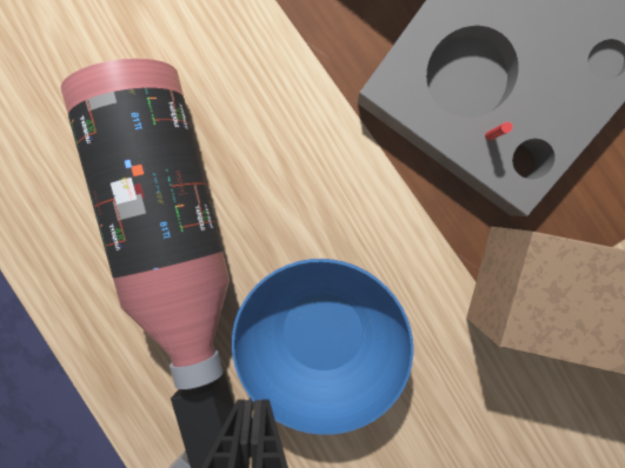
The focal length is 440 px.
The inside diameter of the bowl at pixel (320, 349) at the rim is 4 inches.
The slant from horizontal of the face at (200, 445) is 0 degrees.
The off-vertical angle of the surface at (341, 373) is 60 degrees.
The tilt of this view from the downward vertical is 5 degrees.
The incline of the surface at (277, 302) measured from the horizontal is 37 degrees.
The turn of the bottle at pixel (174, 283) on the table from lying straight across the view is 77 degrees.
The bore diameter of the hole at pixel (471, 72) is 2 inches.
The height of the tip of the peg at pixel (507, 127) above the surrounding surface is 1 inch.
